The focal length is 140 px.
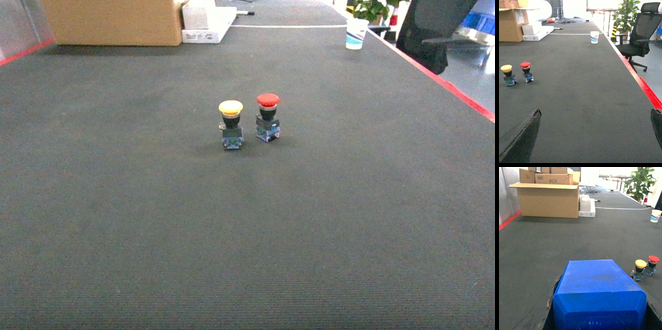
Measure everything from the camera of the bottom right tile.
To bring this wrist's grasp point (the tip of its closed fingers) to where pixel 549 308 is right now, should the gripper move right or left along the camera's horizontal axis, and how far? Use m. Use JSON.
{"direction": "left", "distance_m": 0.025}

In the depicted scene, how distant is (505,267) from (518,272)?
7.8 centimetres

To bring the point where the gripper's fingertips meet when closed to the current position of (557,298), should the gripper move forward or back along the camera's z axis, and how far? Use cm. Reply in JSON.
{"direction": "back", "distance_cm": 2.8}

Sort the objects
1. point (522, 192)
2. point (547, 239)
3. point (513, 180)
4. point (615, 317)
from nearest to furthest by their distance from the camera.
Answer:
point (615, 317), point (547, 239), point (522, 192), point (513, 180)

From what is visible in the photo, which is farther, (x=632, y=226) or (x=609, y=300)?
(x=632, y=226)

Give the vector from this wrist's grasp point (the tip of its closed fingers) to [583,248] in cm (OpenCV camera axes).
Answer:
(0.9, -2.4, 63.4)

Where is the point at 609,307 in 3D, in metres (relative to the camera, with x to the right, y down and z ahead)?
(0.013, 0.027, 0.061)

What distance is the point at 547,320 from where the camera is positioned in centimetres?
6.2

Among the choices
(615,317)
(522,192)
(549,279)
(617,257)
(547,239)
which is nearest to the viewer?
(615,317)

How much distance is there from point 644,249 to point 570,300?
2.529 feet

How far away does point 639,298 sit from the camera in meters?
0.068

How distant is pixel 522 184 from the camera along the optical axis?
984 mm

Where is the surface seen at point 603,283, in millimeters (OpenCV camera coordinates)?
(12, 19, 73)

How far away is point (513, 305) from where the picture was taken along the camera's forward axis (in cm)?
42.9

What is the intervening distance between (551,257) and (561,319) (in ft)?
1.970

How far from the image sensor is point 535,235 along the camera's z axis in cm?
85.8

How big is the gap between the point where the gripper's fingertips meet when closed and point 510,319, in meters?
0.401

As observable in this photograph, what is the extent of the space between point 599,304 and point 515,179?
141.5cm

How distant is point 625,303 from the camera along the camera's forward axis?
0.066m

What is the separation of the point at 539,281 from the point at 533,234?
1.416 ft

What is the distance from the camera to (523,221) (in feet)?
3.401

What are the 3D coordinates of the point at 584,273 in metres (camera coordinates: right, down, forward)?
(0.002, 0.016, 0.086)

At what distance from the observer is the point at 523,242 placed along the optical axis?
0.777 metres

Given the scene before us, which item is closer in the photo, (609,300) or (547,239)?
(609,300)

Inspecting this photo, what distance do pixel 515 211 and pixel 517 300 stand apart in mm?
972

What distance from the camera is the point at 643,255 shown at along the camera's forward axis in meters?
0.696

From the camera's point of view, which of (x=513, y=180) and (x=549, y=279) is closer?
(x=549, y=279)
